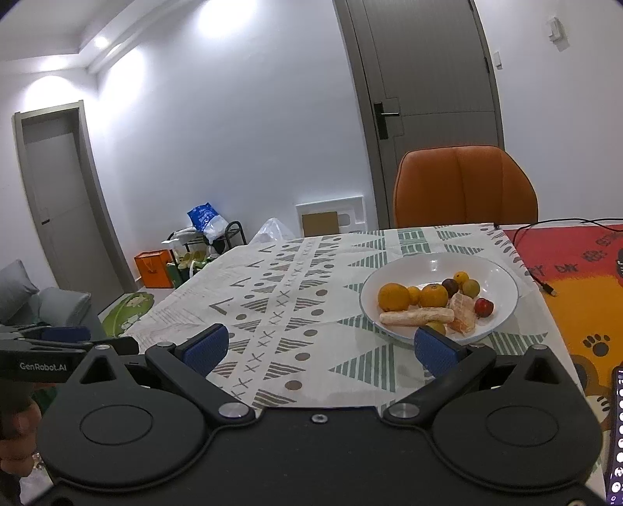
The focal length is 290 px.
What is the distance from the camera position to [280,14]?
1.450 meters

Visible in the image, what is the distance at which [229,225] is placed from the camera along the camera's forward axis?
2074 millimetres

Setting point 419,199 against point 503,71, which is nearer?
point 419,199

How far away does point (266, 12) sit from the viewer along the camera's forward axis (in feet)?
4.771

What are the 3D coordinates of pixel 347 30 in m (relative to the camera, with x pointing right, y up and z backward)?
(0.176, 1.434, -1.423)

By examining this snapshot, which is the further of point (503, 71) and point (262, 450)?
point (503, 71)

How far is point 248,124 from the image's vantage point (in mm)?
1854

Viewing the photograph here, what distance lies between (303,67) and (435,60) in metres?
0.850

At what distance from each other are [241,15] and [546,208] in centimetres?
227.8

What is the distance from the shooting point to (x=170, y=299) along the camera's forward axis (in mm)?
562

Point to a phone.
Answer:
(617, 428)

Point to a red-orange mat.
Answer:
[584,273]

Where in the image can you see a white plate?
(502,274)

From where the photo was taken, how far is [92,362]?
0.212 ft

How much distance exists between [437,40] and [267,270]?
176.4 cm

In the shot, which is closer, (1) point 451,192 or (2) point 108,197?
(1) point 451,192

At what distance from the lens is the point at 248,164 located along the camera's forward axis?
198.2 cm

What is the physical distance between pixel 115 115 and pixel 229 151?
143.3 cm

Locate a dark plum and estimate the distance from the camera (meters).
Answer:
(451, 286), 0.367 meters

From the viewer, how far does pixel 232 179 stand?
2.062m

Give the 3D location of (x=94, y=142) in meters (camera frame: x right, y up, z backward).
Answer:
(-2.214, 1.127, -2.047)
